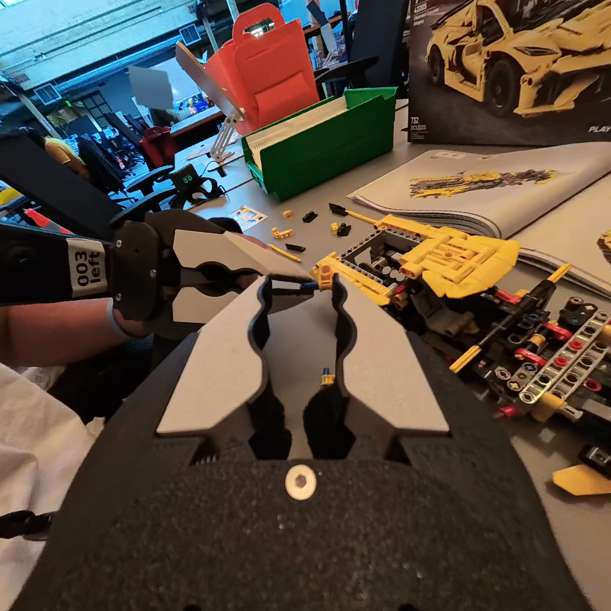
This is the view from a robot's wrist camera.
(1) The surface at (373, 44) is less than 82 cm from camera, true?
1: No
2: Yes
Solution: 1
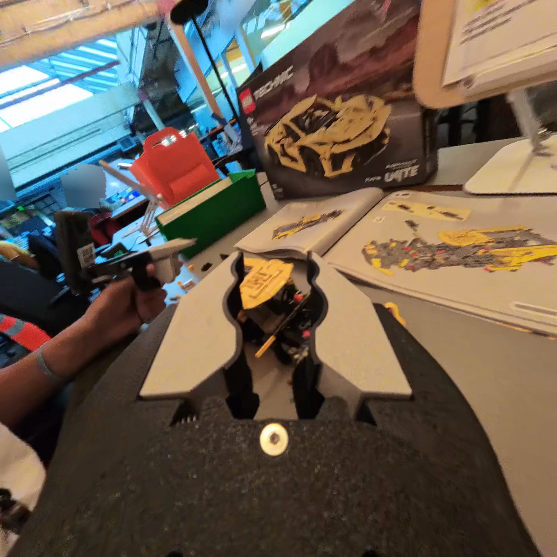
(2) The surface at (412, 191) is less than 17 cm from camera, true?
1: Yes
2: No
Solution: 2
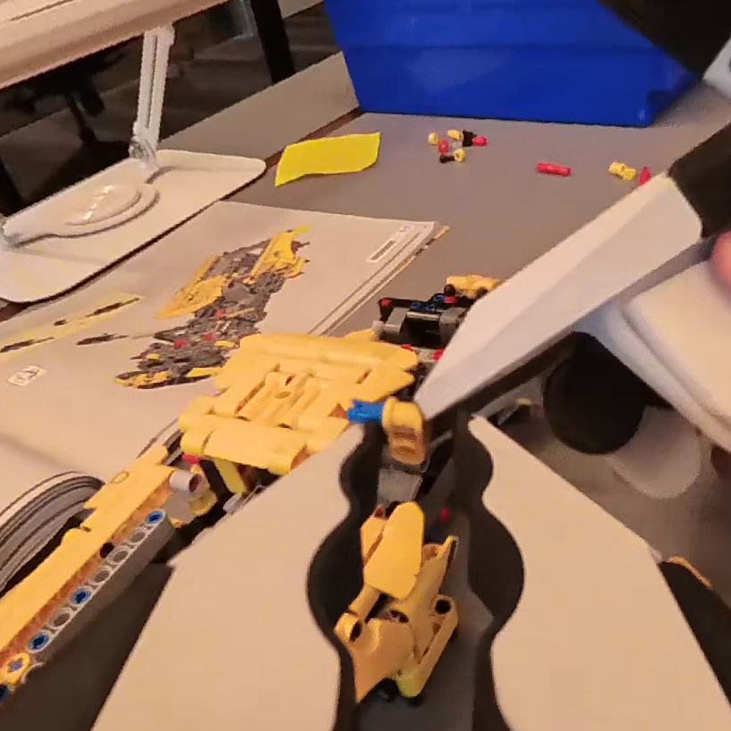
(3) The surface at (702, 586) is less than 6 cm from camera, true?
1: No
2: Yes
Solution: 1
